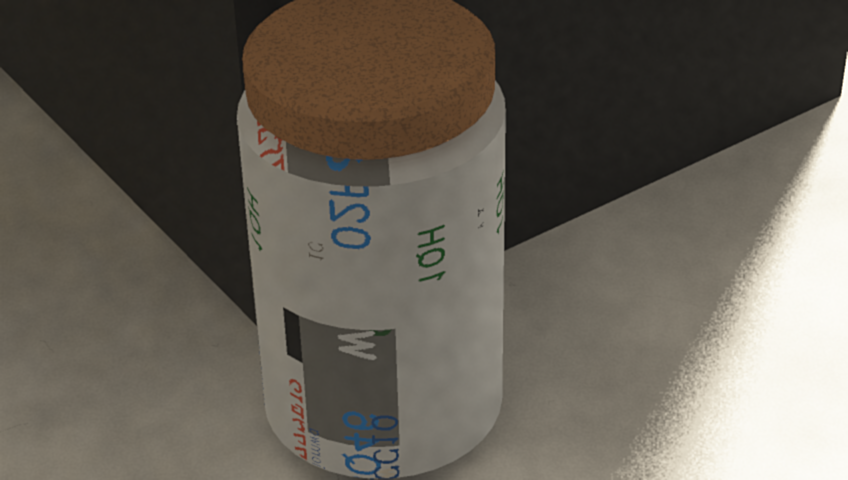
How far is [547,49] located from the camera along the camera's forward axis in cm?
59.0

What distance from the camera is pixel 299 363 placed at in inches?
20.37

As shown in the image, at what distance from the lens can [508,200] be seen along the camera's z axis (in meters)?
0.62

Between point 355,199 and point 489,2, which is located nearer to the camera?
point 355,199

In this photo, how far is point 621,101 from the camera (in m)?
0.62

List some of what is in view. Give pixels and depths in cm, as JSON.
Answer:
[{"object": "jar", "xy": [376, 230], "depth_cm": 48.0}]

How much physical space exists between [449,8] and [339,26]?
31 mm

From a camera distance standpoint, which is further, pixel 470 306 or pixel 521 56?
pixel 521 56

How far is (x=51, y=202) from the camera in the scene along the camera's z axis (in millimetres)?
655

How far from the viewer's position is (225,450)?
55.4 cm

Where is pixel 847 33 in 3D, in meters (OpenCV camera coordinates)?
(0.157, -0.076, 0.682)

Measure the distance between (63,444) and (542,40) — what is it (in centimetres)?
19.5

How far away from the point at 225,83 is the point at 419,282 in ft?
0.31

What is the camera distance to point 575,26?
0.59 m

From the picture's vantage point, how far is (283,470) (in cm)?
54.7

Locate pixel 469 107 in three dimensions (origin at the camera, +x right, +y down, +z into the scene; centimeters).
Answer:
(1.2, -3.4, 47.5)

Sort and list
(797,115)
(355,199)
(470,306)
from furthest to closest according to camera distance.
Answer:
1. (797,115)
2. (470,306)
3. (355,199)

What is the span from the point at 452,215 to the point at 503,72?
110mm
